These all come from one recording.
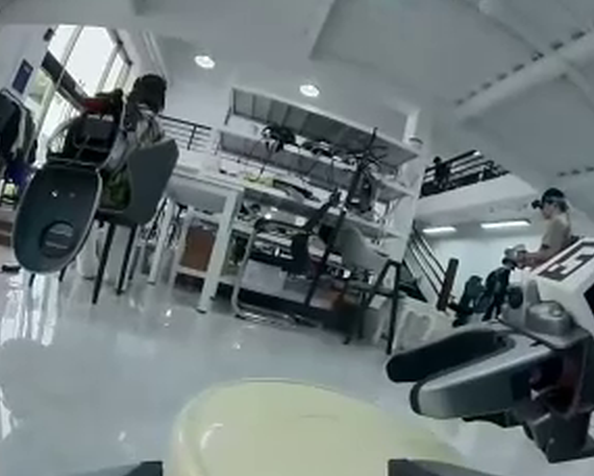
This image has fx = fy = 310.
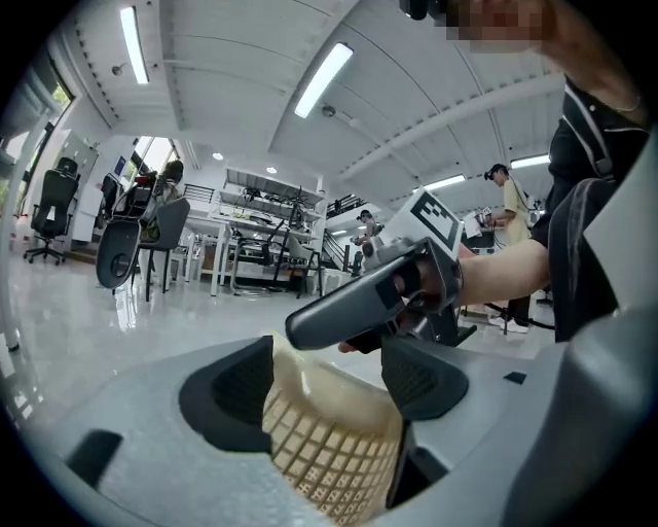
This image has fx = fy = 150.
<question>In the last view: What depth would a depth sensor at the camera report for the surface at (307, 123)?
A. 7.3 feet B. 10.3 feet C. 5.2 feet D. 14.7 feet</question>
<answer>A.</answer>
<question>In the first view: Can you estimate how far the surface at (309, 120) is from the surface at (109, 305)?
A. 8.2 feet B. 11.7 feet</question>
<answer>A.</answer>
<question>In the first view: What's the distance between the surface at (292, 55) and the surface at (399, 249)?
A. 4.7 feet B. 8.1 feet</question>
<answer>B.</answer>
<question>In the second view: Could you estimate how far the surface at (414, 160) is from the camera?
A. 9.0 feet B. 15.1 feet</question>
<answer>A.</answer>
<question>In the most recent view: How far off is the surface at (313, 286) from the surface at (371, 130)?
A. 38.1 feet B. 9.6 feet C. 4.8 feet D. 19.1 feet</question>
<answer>B.</answer>
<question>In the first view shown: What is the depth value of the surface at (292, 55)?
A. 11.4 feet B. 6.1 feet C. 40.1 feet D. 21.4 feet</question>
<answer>A.</answer>
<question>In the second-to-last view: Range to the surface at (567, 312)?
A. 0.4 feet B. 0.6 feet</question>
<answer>B.</answer>
